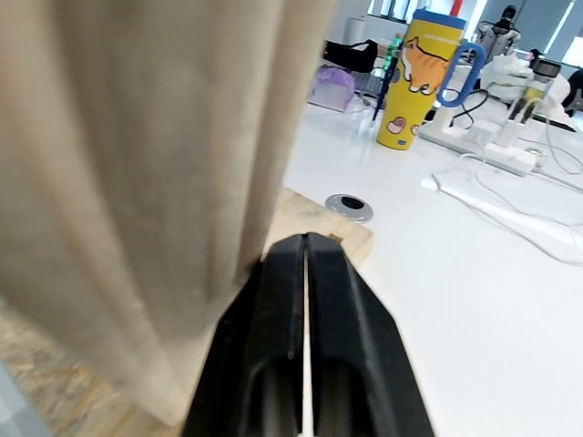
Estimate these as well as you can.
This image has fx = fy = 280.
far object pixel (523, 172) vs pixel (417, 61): Pixel (523, 172).
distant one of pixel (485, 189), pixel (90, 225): Pixel (485, 189).
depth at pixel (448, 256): 30.0 cm.
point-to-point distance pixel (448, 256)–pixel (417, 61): 33.0 cm.
